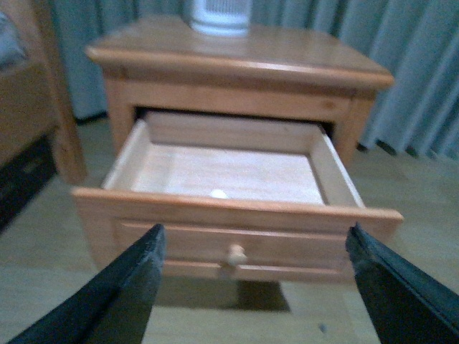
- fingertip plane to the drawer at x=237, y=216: 15.6 centimeters
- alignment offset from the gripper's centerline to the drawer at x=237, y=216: left by 0.1 centimeters, down by 11.3 centimeters
